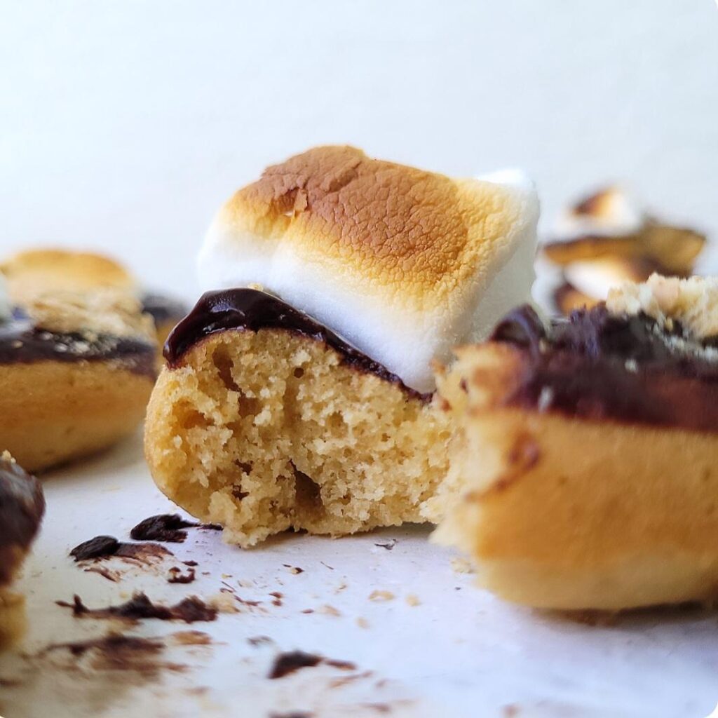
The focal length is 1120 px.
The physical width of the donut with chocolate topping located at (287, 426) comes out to 3.1 centimetres.
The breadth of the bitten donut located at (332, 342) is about 3.1 centimetres.
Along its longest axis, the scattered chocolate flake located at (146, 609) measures 1.4 centimetres.
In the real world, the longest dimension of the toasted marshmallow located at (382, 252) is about 3.3 centimetres.
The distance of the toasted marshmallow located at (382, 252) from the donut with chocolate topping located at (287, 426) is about 2.1 centimetres.
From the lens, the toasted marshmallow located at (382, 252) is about 11.4 centimetres away.
